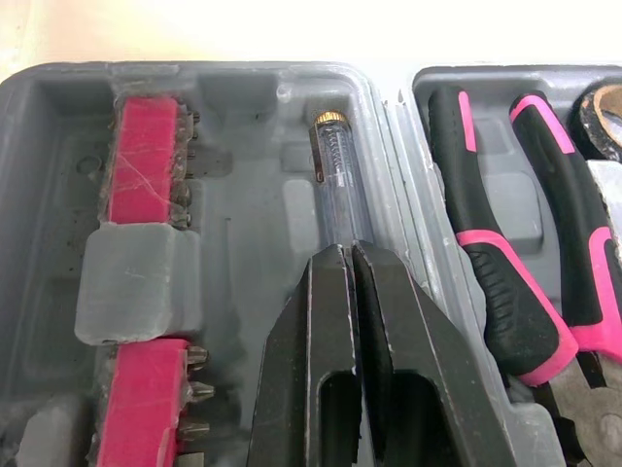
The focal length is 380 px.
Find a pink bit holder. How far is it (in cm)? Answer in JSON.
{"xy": [152, 146], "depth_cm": 11.4}
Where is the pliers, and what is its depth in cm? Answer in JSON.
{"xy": [485, 253], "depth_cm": 10.7}
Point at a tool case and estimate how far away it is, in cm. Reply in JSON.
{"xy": [247, 209], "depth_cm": 11.8}
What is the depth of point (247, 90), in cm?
12.8
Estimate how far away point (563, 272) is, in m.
0.116
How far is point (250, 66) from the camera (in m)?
0.123
